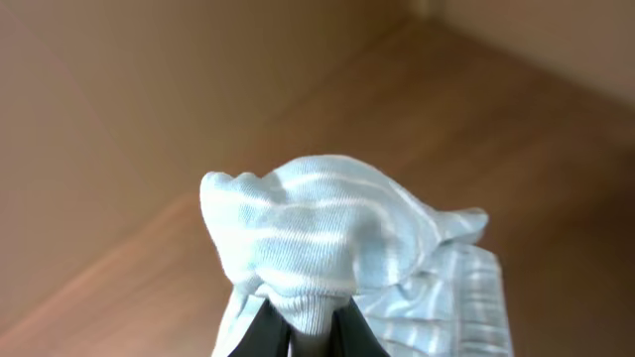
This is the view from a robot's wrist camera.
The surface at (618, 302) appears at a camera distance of 22 cm.
